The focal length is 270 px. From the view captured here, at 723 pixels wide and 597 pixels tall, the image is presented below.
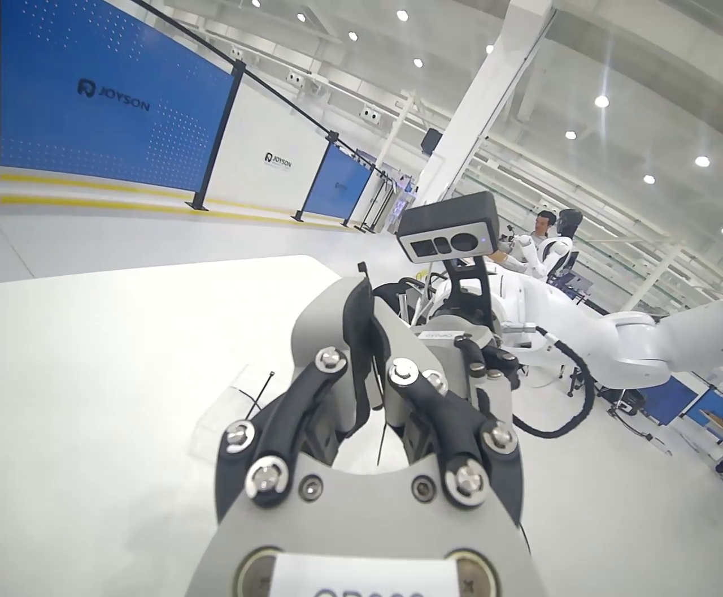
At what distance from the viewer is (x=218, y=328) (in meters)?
0.383

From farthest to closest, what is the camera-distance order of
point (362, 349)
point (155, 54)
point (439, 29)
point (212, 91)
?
point (439, 29) → point (212, 91) → point (155, 54) → point (362, 349)

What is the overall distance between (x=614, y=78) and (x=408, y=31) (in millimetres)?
3396

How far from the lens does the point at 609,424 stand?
2.393 m

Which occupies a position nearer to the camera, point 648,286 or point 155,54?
point 155,54

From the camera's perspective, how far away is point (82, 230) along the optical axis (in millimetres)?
1299

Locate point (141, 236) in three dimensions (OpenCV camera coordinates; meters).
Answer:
(-1.328, -0.366, 1.528)

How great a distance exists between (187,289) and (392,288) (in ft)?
2.939

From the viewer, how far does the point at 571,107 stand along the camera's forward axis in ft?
14.049

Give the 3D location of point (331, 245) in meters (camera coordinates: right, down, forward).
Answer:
(-0.422, -0.634, 3.246)

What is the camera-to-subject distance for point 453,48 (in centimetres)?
435.0

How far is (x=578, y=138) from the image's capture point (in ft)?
14.594

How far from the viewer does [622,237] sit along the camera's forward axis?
14.581 feet

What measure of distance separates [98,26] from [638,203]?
6.714m

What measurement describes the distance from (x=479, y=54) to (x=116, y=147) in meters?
5.414

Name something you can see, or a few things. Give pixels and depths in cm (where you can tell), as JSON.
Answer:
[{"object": "thin black zip tie", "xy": [381, 446]}, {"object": "tray", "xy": [226, 407], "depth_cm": 29.1}]

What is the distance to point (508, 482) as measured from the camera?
0.202 ft

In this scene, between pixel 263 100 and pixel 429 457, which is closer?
pixel 429 457
